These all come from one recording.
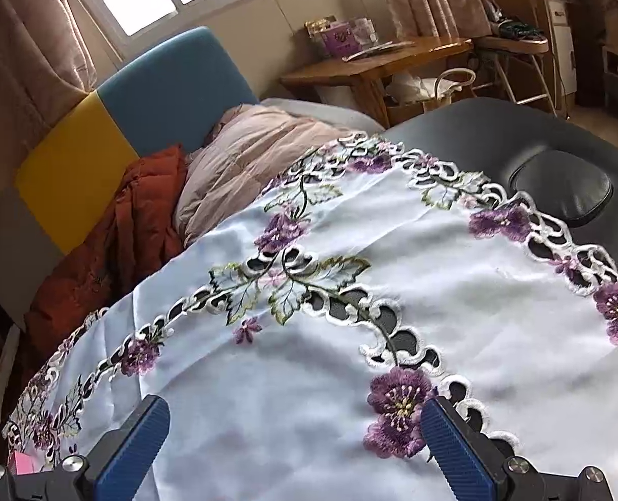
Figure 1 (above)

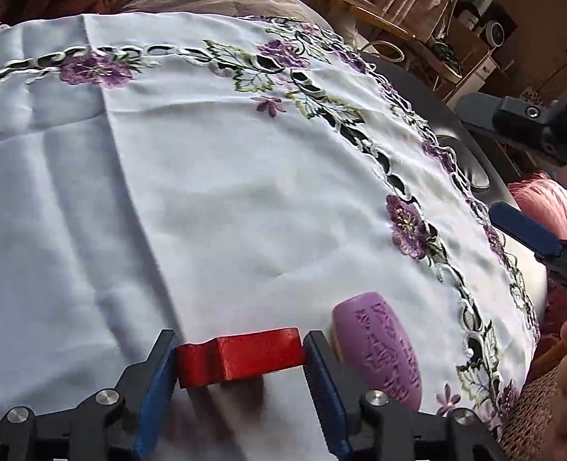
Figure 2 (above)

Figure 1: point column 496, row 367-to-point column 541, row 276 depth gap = 1.2 inches
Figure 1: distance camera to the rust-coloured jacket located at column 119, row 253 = 22.0 inches
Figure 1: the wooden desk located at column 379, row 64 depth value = 27.5 inches
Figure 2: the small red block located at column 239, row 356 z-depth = 3.8 inches
